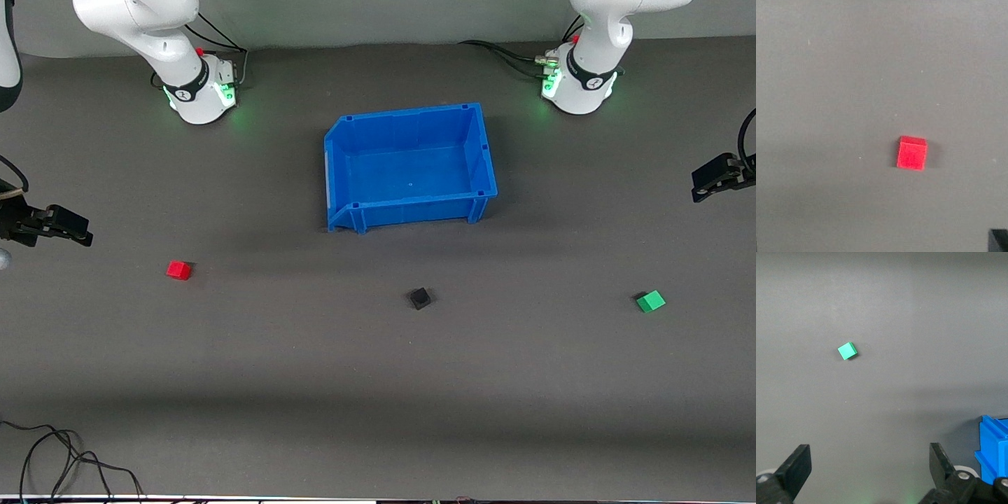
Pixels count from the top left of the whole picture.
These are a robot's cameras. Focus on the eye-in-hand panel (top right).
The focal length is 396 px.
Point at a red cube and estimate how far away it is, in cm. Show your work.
Pixel: (911, 154)
Edges: (909, 170), (914, 137)
Size in the image = sqrt((914 - 909)**2 + (170 - 137)**2) = 33 px
Physical size ~ 4.5 cm
Distance = focal length * physical size / size in the image = 396 * 4.5 / 33 = 54.0 cm
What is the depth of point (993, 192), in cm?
57.2
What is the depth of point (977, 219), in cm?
57.9
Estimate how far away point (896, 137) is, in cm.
56.2
